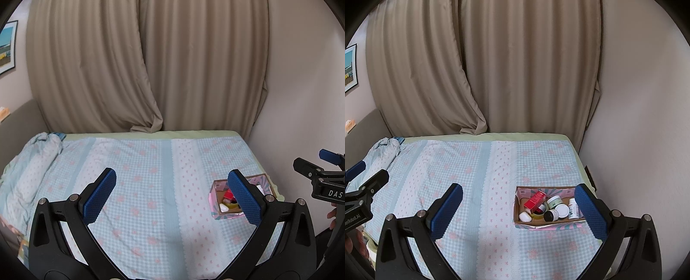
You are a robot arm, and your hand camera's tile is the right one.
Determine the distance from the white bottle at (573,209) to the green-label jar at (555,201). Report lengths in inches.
About 4 in.
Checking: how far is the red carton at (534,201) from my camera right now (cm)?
About 51 cm.
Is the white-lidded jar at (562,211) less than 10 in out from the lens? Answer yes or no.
No.
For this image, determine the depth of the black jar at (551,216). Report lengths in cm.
About 46 cm.
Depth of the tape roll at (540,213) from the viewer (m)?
About 0.51 m.
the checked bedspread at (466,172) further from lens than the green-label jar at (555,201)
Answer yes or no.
Yes.
